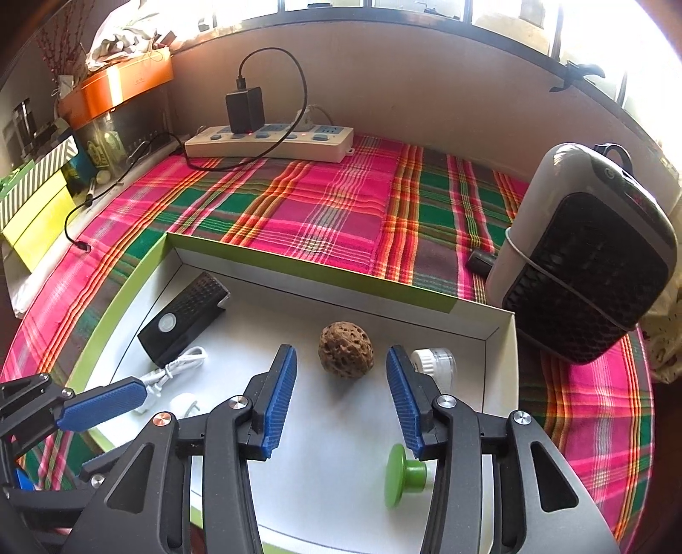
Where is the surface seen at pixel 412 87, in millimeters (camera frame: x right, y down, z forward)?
(105, -281, 283)

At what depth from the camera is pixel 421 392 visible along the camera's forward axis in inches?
3.22

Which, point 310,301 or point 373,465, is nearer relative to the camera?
point 373,465

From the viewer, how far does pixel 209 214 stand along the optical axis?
0.750 feet

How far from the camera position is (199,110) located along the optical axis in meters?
0.369

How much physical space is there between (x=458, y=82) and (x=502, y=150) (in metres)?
0.123

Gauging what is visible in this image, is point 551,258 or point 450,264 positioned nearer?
point 551,258

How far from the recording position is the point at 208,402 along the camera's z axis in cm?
12.7

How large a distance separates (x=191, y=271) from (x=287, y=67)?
13.82 inches

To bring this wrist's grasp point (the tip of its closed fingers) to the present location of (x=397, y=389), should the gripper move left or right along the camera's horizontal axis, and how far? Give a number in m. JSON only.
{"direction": "right", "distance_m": 0.022}

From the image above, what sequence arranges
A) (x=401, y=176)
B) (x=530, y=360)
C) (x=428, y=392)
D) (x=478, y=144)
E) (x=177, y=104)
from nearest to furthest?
1. (x=428, y=392)
2. (x=530, y=360)
3. (x=401, y=176)
4. (x=478, y=144)
5. (x=177, y=104)

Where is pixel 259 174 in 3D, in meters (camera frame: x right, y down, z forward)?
(-0.093, -0.131, 0.279)

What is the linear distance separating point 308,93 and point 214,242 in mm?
326

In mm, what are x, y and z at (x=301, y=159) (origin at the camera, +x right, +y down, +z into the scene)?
(-47, -158, 299)

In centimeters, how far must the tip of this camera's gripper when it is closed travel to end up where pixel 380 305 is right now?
4.2

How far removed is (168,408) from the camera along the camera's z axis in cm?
12.1

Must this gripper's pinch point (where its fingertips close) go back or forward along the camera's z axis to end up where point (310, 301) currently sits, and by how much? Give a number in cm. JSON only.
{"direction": "forward", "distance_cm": 4.0}

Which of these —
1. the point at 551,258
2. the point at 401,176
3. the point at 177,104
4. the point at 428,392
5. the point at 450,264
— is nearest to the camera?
the point at 428,392

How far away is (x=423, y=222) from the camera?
0.224m

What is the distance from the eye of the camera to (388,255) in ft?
0.654

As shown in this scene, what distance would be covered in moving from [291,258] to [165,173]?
32.4cm

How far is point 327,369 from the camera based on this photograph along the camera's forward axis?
13.2cm

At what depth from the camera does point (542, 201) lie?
100mm

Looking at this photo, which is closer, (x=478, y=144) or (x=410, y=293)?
(x=410, y=293)

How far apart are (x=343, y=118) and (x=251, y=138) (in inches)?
5.86

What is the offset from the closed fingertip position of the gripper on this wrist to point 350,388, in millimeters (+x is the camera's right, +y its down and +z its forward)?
(5, 20, 7)

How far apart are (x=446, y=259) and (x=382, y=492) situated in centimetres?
17.1
